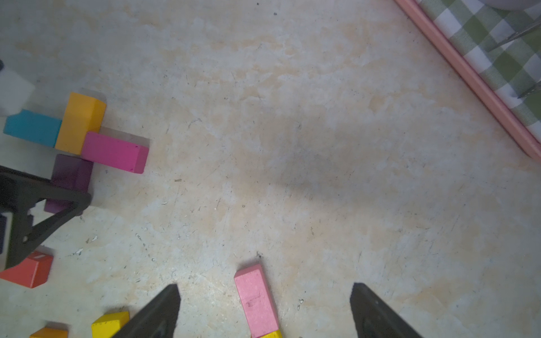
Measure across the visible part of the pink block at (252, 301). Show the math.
Actual size: about 3.0 cm
Edges: (242, 305), (271, 296)
Apparent size = sqrt((271 - 242)^2 + (305 - 296)^2) = 30 px
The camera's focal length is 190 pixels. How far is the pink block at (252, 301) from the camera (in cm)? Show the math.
Distance = focal length * actual size / apparent size = 190 * 3.0 / 30 = 19.0 cm
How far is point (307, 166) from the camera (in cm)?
20.6
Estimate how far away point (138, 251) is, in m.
0.206
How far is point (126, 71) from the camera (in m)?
0.214
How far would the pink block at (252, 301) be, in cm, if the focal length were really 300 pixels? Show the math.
Distance = focal length * actual size / apparent size = 300 * 3.0 / 30 = 30.0 cm
